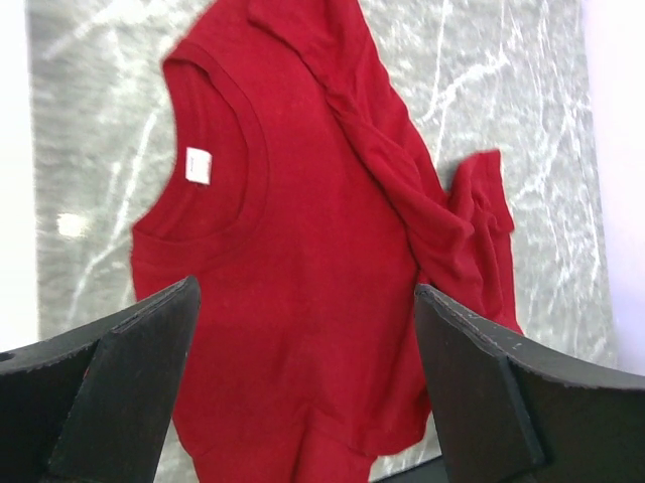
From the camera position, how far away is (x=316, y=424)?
35.0 cm

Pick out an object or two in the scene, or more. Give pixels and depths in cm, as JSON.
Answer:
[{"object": "t-shirt", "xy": [302, 231], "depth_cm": 36.3}]

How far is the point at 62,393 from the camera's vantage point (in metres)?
0.07

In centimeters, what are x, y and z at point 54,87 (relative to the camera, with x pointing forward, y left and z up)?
(27.9, 19.0, 11.2)

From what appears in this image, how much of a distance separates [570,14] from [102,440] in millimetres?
890

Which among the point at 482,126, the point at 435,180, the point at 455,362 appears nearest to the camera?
the point at 455,362

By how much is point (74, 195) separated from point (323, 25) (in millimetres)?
285

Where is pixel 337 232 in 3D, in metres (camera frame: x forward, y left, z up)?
(0.381, -0.015, 0.011)

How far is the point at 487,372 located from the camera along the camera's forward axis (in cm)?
8.3

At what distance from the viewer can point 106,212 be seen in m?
0.29

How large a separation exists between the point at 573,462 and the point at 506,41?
25.79 inches

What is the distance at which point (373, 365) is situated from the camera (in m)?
0.39

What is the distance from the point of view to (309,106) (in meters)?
0.38

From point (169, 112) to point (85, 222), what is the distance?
110mm

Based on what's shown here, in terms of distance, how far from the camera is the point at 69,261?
0.897 ft

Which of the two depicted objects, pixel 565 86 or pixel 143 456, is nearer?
pixel 143 456

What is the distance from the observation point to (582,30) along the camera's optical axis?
0.70 meters

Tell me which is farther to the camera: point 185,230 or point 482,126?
point 482,126
